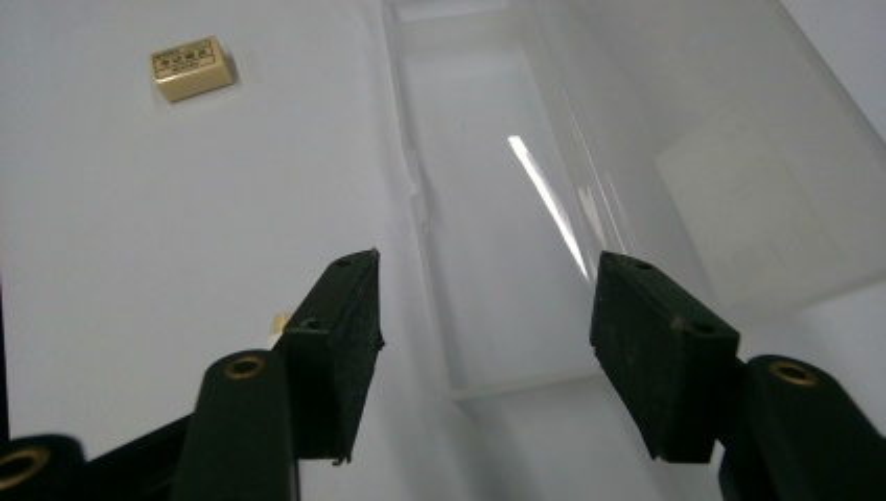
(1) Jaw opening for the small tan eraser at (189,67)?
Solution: About 33 millimeters.
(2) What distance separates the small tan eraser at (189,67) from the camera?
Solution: I'd estimate 212 millimeters.
